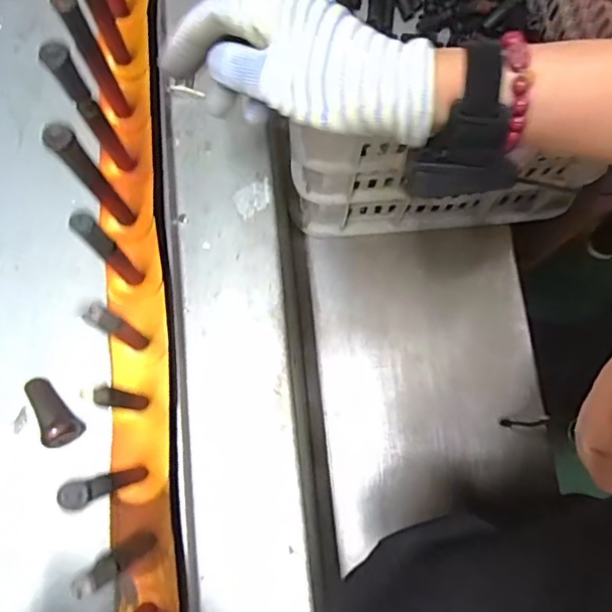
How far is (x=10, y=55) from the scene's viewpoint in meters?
0.545

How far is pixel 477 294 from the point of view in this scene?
686 millimetres

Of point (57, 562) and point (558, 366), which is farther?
point (558, 366)

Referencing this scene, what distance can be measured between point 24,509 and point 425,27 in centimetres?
71.9

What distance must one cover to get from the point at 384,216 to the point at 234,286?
0.813 ft

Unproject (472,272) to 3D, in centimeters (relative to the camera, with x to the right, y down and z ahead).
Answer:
(20.2, -4.1, 69.1)

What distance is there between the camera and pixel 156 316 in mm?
471

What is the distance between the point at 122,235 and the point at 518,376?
0.457 metres

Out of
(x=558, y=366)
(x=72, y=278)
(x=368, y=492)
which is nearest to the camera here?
(x=72, y=278)

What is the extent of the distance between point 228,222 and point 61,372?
0.193 metres

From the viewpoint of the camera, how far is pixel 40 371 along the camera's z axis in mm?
484

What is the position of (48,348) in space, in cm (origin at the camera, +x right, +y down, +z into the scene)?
(-22.1, 3.7, 48.9)

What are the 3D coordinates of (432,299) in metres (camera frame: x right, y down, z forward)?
(0.151, -0.008, 0.680)

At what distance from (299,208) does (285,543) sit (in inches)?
14.72

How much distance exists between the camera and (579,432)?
461 mm

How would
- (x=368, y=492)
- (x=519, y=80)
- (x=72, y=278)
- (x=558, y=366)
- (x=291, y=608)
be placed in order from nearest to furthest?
(x=519, y=80), (x=291, y=608), (x=72, y=278), (x=368, y=492), (x=558, y=366)

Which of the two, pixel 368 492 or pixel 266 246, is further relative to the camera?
pixel 368 492

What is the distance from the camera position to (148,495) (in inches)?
17.27

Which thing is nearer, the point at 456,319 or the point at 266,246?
the point at 266,246

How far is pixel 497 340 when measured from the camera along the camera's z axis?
2.194 feet

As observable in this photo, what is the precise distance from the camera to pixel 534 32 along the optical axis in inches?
28.28

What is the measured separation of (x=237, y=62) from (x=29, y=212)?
0.279m

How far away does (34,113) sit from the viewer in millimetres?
538
